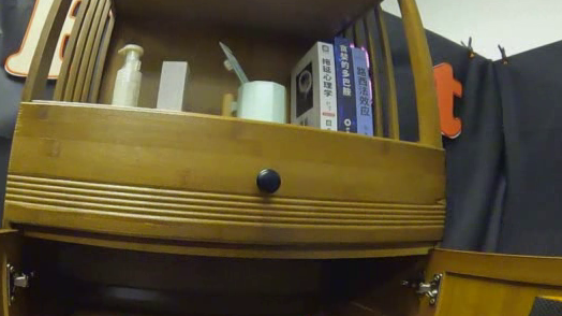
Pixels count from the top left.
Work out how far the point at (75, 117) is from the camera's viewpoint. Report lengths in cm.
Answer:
29
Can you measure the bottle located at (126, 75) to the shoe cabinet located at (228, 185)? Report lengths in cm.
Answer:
37
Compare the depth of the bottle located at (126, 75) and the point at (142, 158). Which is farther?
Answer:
bottle located at (126, 75)
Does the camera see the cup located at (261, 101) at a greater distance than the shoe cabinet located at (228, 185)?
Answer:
yep
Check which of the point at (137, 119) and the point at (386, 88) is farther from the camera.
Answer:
point at (386, 88)
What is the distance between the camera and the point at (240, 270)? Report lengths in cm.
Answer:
65
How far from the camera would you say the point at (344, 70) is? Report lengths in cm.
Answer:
62
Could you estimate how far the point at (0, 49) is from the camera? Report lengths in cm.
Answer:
60
